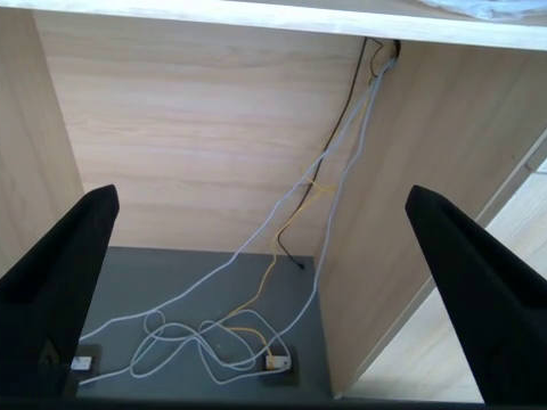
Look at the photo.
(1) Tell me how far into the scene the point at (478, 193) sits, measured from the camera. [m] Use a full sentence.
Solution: Measured from the camera, the point at (478, 193) is 0.538 m away.
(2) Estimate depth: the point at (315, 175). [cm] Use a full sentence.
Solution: The distance from the camera to the point at (315, 175) is 103.3 cm.
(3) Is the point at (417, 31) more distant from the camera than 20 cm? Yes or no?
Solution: Yes
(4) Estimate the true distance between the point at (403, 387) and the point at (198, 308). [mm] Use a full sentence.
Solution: Taking depth into account, the point at (403, 387) and the point at (198, 308) are 554 mm apart.
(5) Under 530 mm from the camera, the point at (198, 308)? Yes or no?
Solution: No
